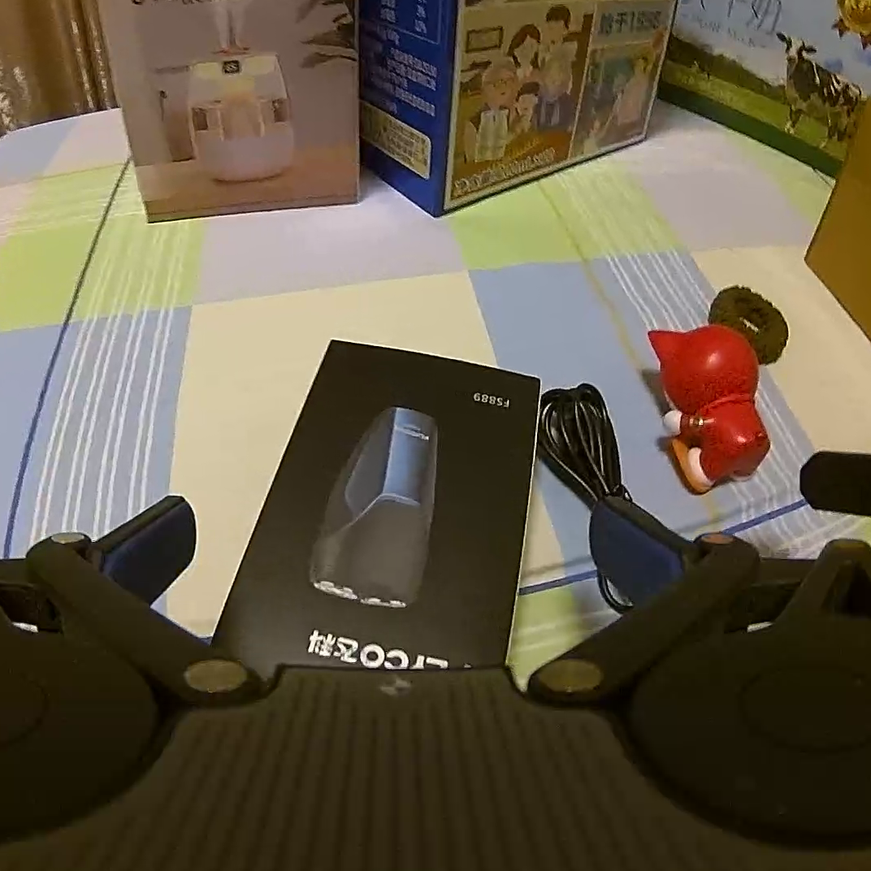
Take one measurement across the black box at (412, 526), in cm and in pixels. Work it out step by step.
True span ~ 7.7 cm
Edge pixels: (266, 502), (522, 544)
Span in pixels = sqrt((522 - 266)**2 + (544 - 502)**2) = 259 px
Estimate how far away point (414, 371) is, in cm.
20.9
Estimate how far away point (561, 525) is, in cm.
21.7
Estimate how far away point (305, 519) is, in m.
0.171
